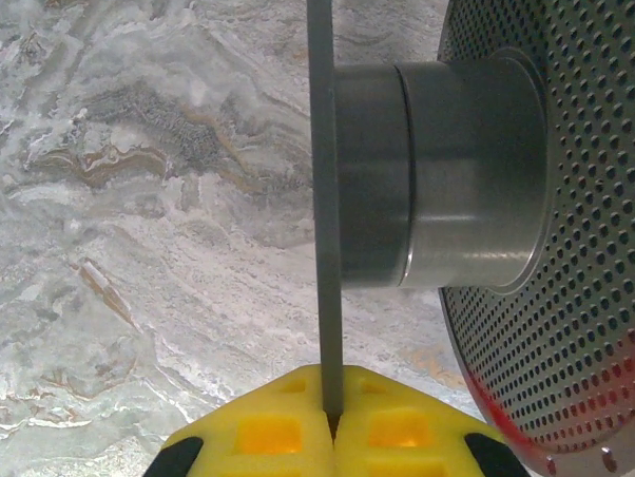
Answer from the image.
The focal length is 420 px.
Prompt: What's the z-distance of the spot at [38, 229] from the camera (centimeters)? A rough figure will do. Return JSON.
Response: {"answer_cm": 26}

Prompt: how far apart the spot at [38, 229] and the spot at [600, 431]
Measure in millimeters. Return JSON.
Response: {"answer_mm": 302}

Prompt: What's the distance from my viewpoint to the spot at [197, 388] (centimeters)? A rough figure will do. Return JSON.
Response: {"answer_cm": 27}

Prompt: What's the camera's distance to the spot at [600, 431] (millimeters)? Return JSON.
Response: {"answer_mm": 105}

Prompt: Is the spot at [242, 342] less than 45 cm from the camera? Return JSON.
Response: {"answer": true}

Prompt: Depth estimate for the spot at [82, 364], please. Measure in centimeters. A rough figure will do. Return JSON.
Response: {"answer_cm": 27}

